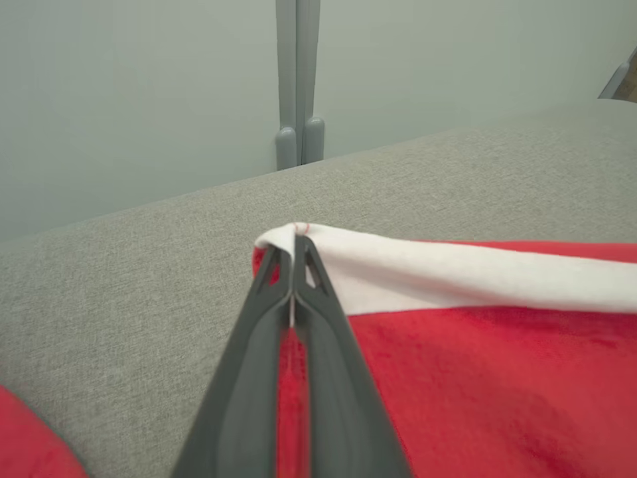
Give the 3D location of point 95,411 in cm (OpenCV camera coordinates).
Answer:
(-9.6, 7.4, 12.4)

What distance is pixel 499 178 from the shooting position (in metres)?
0.251

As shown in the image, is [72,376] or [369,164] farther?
[369,164]

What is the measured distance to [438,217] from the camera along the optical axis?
0.719 feet

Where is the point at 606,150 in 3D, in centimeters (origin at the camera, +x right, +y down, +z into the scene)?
(24.3, -7.5, 29.1)

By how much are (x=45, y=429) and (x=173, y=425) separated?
0.050 metres

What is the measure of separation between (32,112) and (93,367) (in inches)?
11.98

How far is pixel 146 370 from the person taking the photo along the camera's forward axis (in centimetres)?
14.0

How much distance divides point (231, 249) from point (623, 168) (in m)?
0.313

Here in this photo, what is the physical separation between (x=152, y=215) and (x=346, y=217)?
0.130 meters

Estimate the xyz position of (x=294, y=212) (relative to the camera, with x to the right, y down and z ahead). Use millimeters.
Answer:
(-16, -18, 215)

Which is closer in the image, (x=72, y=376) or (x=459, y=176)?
(x=72, y=376)

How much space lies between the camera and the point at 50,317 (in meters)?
0.149

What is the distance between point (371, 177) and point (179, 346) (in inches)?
6.81

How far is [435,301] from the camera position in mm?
164

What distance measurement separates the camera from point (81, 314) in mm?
153

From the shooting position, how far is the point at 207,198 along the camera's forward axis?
22.2 centimetres

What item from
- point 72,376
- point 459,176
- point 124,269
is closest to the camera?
point 72,376

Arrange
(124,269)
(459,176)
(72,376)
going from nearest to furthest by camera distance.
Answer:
1. (72,376)
2. (124,269)
3. (459,176)

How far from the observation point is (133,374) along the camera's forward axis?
137 millimetres

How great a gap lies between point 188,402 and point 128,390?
0.029 m

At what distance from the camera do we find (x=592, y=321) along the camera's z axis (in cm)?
17.0

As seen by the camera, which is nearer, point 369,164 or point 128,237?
point 128,237
